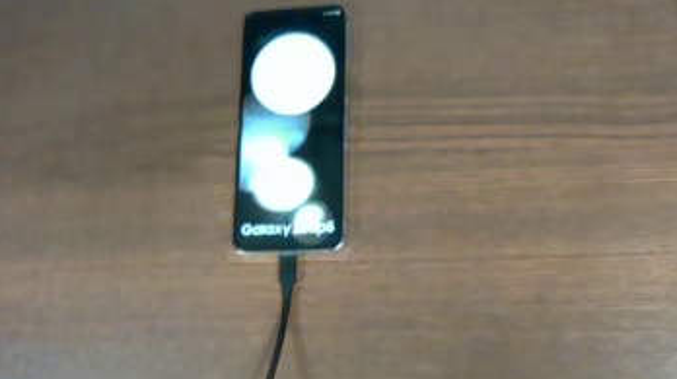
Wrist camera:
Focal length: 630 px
- Along whichever side is longest, how long is the phone at (290, 107), in inches? Number only.
= 6.5
- How wide should I open the fingers to get around the phone at (290, 107), in inches? Number only.
= 2.8
